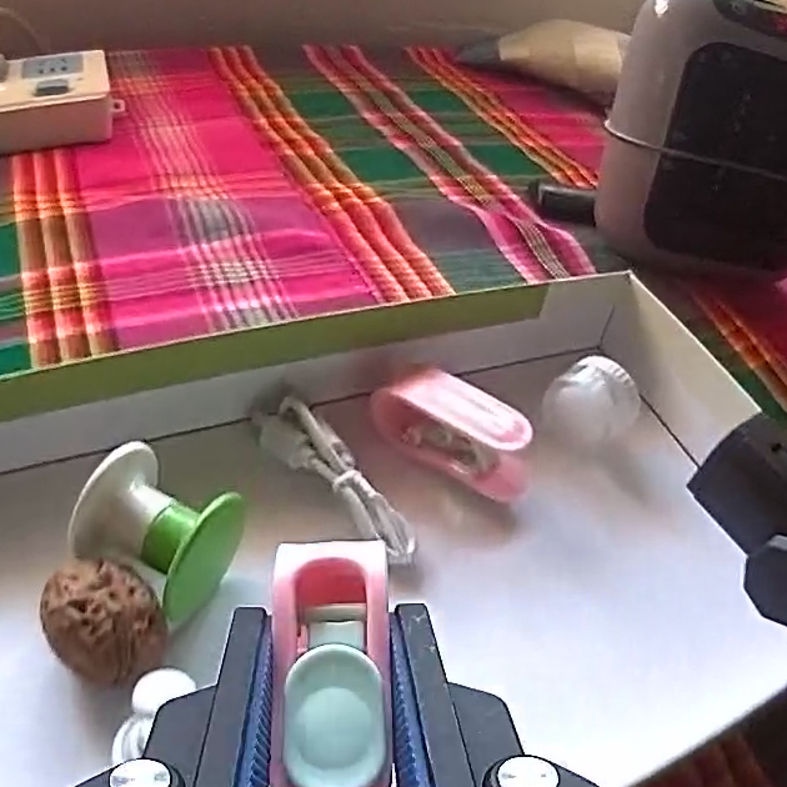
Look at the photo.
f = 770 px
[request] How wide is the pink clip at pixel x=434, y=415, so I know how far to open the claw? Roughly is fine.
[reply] about 1 inch
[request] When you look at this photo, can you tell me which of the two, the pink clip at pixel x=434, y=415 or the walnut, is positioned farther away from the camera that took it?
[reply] the pink clip
